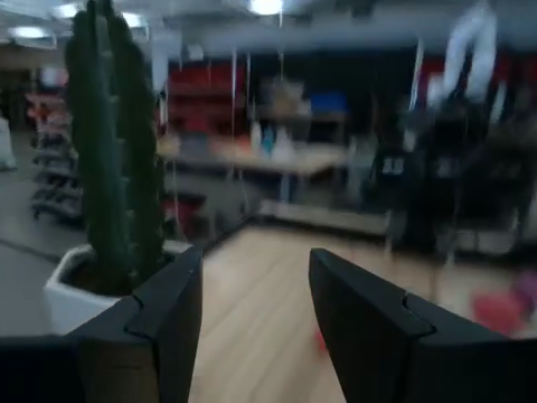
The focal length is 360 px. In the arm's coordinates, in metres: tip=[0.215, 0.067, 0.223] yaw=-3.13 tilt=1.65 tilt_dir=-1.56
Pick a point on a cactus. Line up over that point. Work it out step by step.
Cactus: pixel (111, 100)
Where the gripper would land: below the picture
Gap right in the picture ≈ -0.095 m
Gap up in the picture ≈ 0.179 m
Picture right, in the arm's axes = (cos(yaw), sin(yaw)) = (cos(-3.13), sin(-3.13)) = (-1.000, -0.012)
Picture up, in the arm's axes = (-sin(yaw), cos(yaw)) = (0.012, -1.000)
Move = gap right × picture right + gap up × picture up = -0.095 × (-1.000, -0.012) + 0.179 × (0.012, -1.000) = (0.097, -0.178) m
New position = tip + move = (0.215, 0.067) + (0.097, -0.178) = (0.312, -0.111) m
Distance to move = √(0.097² + (-0.178)²) = 0.203 m
Already lined up (within 0.02 m)? 0.203 ≥ 0.02, so no
